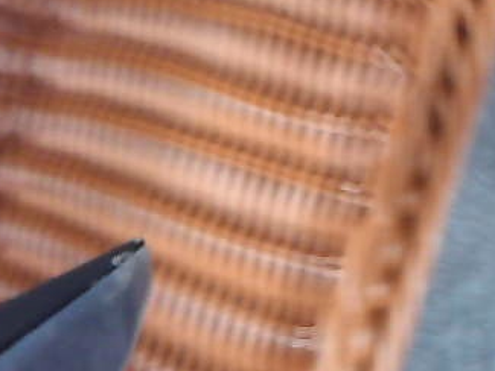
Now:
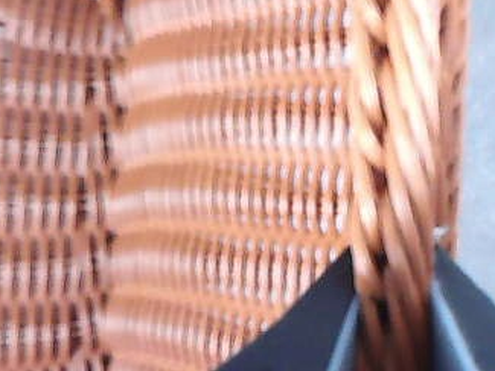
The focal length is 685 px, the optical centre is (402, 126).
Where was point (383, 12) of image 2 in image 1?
moved
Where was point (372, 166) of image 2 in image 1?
moved
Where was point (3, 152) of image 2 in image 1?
out of view
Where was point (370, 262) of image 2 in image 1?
moved
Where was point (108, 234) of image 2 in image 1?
out of view
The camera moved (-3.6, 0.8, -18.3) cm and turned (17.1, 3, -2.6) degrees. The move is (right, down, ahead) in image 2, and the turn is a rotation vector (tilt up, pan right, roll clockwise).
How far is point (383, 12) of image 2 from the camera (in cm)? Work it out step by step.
In image 1: it moved, so can't triangulate
Depth ≈ 11.5 cm
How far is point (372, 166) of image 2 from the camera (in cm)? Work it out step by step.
In image 1: it moved, so can't triangulate
Depth ≈ 11.2 cm
